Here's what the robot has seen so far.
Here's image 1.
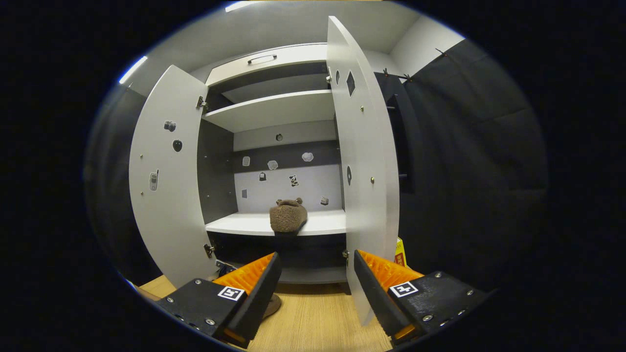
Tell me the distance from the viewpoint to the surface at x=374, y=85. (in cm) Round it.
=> The camera is 14 cm from the surface at x=374, y=85.
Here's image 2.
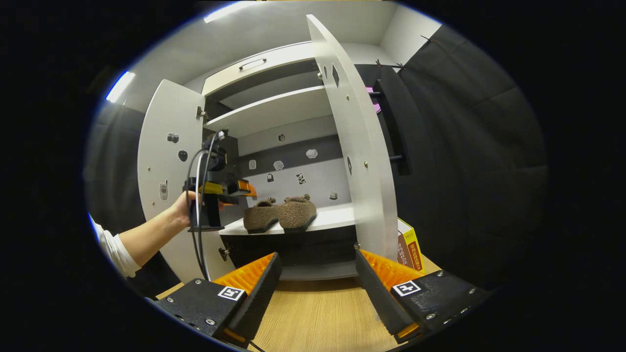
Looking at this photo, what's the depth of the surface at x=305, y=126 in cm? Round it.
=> It's roughly 73 cm from the lens.
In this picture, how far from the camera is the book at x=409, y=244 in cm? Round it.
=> It's 38 cm away.
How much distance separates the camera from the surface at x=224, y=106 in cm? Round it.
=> Close to 61 cm.
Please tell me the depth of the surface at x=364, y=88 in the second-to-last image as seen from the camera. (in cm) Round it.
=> I'd estimate 15 cm.
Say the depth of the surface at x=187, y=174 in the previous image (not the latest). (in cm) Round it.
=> 38 cm or so.
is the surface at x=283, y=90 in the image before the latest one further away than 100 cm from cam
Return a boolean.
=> False
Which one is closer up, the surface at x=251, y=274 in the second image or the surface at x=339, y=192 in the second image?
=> The surface at x=251, y=274 in the second image, it seems.
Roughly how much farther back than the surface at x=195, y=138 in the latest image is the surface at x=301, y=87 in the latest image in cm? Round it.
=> Looks like 18 cm.
